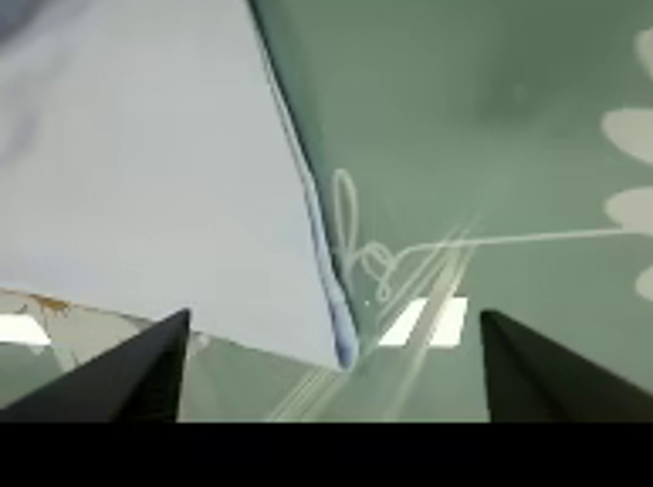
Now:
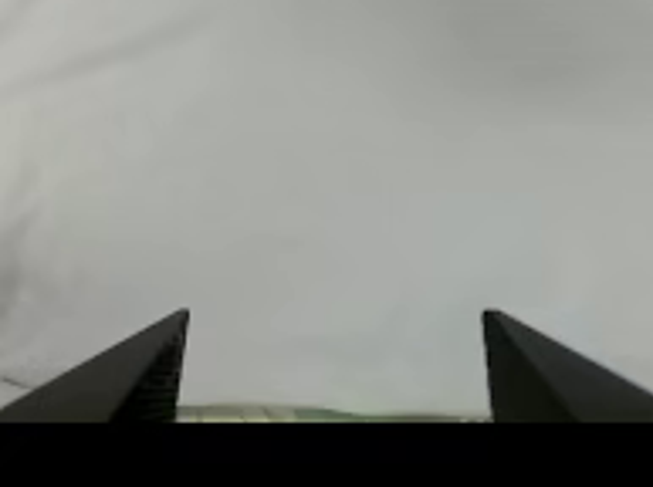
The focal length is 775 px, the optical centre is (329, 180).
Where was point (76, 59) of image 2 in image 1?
out of view
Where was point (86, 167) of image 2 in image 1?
out of view
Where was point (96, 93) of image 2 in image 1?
out of view
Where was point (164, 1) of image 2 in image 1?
out of view
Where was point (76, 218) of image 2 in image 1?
out of view
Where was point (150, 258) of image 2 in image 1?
out of view
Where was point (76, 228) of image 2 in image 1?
out of view
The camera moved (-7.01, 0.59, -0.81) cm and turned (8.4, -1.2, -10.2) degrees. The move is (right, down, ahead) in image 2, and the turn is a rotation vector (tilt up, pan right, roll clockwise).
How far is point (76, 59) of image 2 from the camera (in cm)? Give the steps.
In image 1: out of view, so can't triangulate
Estimated depth ≈ 36.1 cm
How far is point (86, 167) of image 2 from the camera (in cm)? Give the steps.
In image 1: out of view, so can't triangulate
Estimated depth ≈ 37.8 cm
